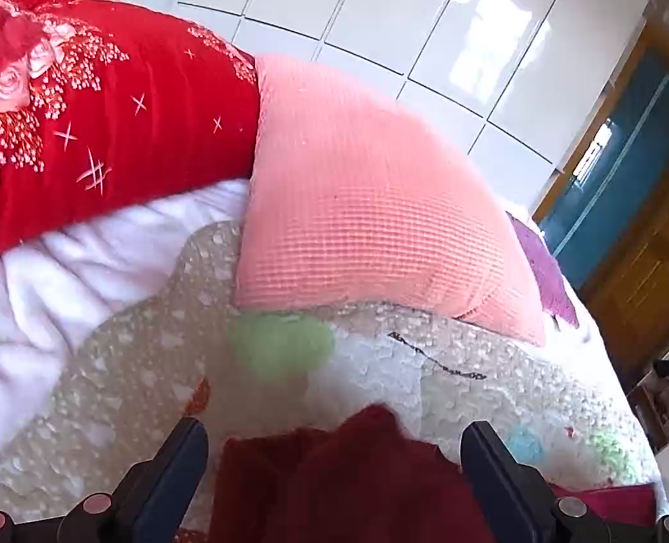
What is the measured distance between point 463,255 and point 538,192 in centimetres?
178.1

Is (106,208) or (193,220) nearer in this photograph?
(106,208)

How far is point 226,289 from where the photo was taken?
13.71 inches

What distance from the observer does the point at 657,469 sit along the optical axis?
1.312 feet

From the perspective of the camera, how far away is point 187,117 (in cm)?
38.4

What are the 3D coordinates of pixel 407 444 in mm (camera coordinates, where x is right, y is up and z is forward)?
(55, -127, 269)

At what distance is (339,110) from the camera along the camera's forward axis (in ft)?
1.392

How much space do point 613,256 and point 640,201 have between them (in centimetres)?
55.1

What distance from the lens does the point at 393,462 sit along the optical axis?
9.48 inches

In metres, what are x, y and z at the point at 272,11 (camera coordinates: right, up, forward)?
(-0.292, 1.287, 1.623)

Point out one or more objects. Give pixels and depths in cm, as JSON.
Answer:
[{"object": "quilted bed", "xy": [500, 371], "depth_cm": 42.2}]

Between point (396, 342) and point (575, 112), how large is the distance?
1905 mm

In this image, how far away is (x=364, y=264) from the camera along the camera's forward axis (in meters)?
0.352

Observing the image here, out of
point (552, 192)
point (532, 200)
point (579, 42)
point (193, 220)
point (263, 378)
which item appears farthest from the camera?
point (552, 192)

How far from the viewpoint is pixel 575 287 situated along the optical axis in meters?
2.960

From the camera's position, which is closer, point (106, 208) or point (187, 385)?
point (187, 385)

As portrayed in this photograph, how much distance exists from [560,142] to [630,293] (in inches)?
54.22

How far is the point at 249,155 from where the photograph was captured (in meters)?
0.503
